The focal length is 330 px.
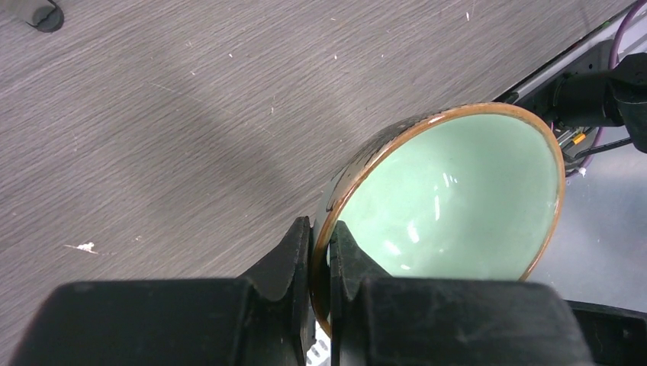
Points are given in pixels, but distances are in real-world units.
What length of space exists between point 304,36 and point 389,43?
86mm

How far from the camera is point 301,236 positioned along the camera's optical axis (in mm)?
113

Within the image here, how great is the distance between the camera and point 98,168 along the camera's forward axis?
259 mm

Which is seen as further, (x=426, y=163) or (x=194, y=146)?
(x=194, y=146)

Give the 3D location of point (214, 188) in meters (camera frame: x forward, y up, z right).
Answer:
(0.291, -0.003, -0.096)

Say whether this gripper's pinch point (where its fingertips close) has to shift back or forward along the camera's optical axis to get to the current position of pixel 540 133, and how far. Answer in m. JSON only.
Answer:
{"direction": "back", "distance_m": 0.019}

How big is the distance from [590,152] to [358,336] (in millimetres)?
493

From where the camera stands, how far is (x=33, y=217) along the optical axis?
0.250 metres

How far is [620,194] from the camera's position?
48.5cm

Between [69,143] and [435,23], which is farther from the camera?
[435,23]

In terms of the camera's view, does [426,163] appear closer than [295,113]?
Yes

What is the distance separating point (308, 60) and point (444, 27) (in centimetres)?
15.3

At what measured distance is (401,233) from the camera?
16.9 cm

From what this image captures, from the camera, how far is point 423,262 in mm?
171

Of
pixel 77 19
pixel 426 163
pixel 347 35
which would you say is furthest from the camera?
pixel 347 35

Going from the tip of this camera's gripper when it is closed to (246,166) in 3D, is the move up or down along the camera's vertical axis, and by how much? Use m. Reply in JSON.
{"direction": "up", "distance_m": 0.034}

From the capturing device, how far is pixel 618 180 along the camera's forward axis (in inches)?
18.82

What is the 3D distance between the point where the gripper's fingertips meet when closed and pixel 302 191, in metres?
0.170

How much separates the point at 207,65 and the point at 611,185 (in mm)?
564

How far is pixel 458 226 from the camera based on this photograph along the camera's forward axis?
0.562 ft

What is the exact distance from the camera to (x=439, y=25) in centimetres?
33.7

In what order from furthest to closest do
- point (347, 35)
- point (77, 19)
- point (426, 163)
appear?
point (347, 35) > point (77, 19) > point (426, 163)

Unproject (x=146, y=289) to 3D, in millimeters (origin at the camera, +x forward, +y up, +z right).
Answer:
(33, -11, -18)

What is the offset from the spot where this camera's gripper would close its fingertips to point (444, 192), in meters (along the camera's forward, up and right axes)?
(0.018, 0.014, 0.064)

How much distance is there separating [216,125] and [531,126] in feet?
0.767

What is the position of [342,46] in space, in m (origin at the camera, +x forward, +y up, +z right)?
(0.307, 0.130, 0.018)
